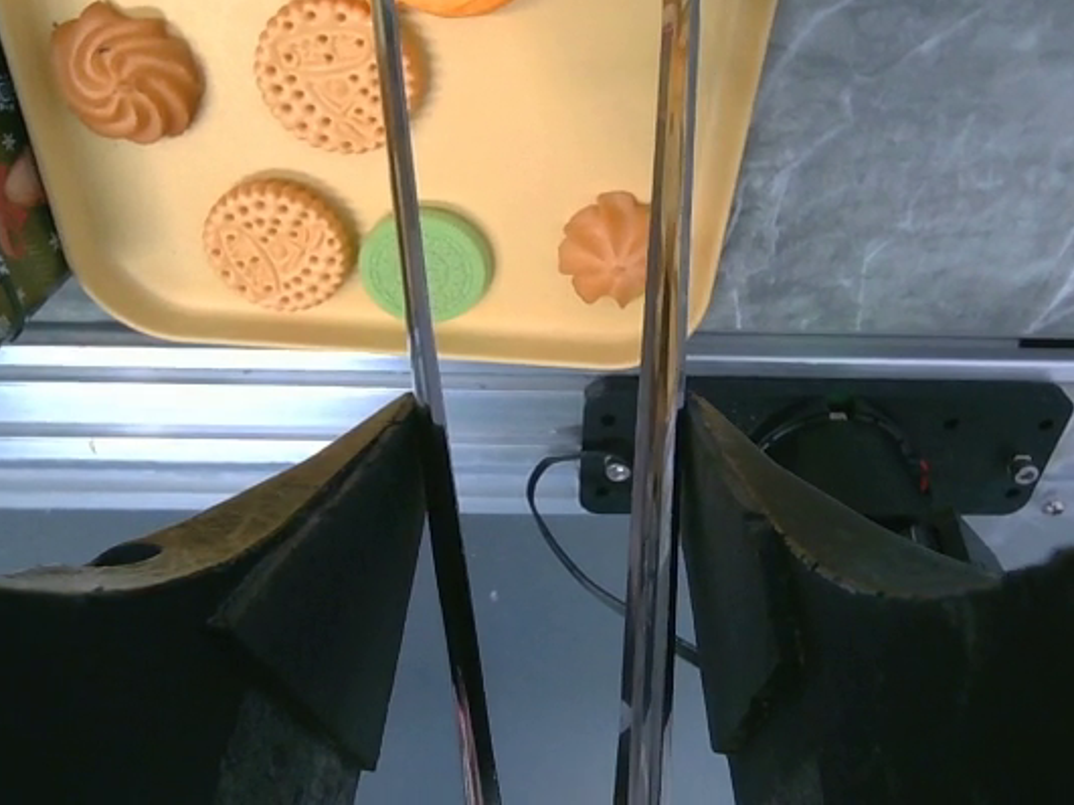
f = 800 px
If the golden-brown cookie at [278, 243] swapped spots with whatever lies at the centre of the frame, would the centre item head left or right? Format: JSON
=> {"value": "left"}
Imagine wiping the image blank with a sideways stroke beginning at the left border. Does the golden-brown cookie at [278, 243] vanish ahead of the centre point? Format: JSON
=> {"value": "yes"}
